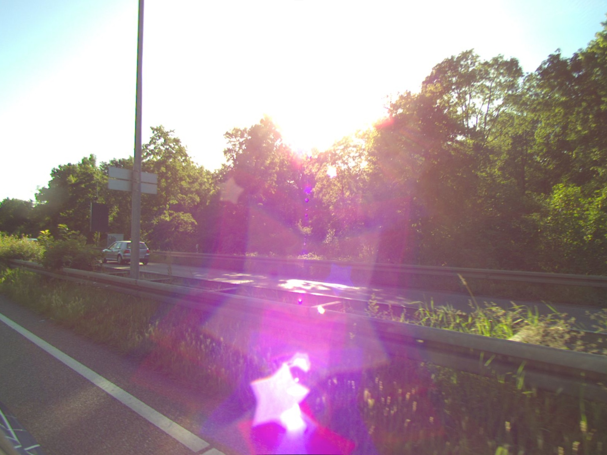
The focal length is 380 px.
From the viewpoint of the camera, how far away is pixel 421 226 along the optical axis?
63.4ft

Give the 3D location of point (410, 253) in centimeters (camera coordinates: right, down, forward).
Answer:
(502, 117, 1781)

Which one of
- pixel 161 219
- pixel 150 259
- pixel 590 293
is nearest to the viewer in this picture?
pixel 590 293

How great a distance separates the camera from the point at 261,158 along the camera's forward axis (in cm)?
3327

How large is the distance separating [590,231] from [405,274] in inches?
278

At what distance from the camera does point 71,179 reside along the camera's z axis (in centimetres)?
5679

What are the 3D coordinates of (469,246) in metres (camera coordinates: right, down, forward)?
(6.94, 0.78, 15.85)

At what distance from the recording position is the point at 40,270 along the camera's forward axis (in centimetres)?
1058

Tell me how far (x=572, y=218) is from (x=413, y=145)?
6.54 meters

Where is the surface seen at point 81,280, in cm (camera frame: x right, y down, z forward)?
(-492, 114, 837)

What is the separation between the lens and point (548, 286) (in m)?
11.3

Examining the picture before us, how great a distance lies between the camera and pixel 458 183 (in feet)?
62.4

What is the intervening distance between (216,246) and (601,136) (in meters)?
25.4

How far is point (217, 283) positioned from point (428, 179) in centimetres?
1025

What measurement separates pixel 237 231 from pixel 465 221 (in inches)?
751

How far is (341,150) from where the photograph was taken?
31.3m

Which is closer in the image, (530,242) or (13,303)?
(13,303)

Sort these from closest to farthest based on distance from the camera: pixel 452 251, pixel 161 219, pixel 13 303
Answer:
pixel 13 303 < pixel 452 251 < pixel 161 219

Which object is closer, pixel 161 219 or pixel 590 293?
pixel 590 293

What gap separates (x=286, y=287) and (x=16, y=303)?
7.30 meters

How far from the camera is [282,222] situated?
5328cm

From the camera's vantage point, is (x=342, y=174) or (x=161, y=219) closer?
(x=342, y=174)

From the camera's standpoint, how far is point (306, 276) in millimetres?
16680
